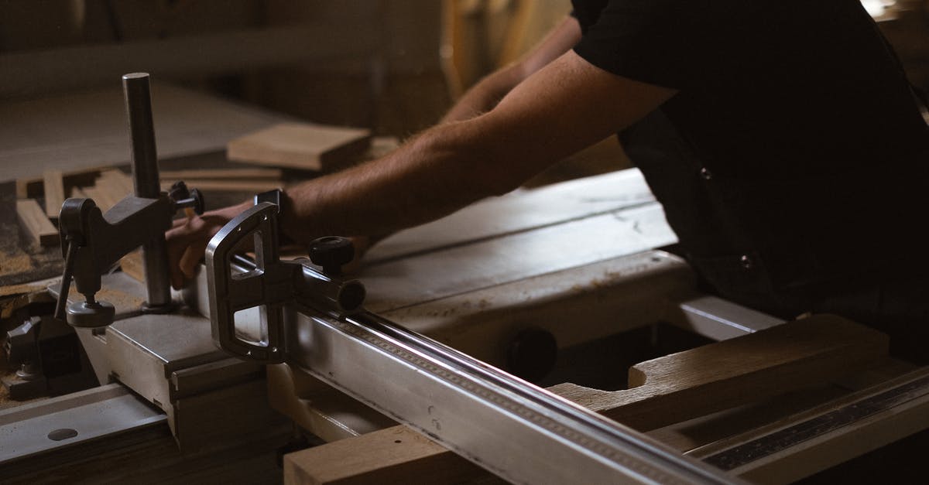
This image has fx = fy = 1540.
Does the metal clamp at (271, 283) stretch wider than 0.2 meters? no
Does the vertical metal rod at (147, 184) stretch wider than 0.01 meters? yes
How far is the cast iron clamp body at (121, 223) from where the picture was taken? 1.74 meters
